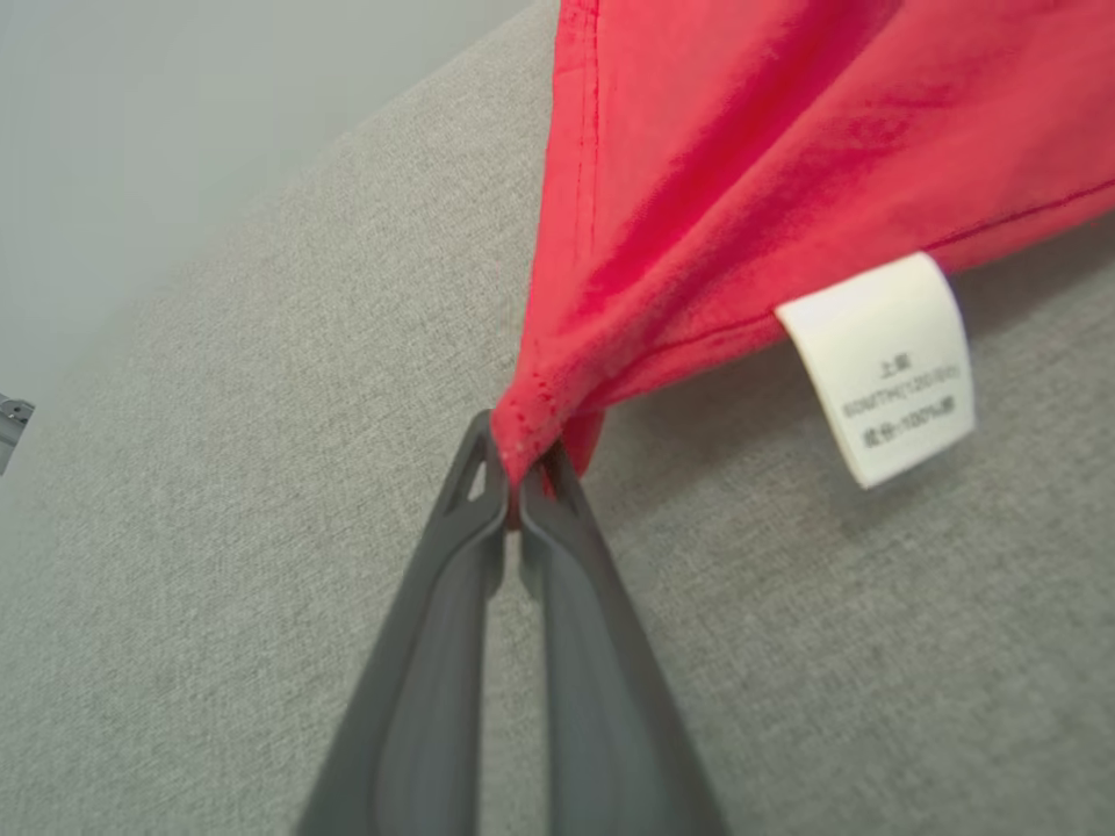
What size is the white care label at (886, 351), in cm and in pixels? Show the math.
Real size ≈ 3.1 cm
Edges: (853, 278), (934, 454)
Size in pixels = √((934 - 853)² + (454 - 278)²) = 194 px
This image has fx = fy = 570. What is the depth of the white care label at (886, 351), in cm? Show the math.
Depth = focal length × real size / size in pixels = 570 × 3.1 / 194 = 9.1 cm
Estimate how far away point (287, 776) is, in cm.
13.0
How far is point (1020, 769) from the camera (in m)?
0.083
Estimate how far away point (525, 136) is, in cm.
22.4
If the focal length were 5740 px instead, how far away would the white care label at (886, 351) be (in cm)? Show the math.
Depth = focal length × real size / size in pixels = 5740 × 3.1 / 194 = 91.7 cm
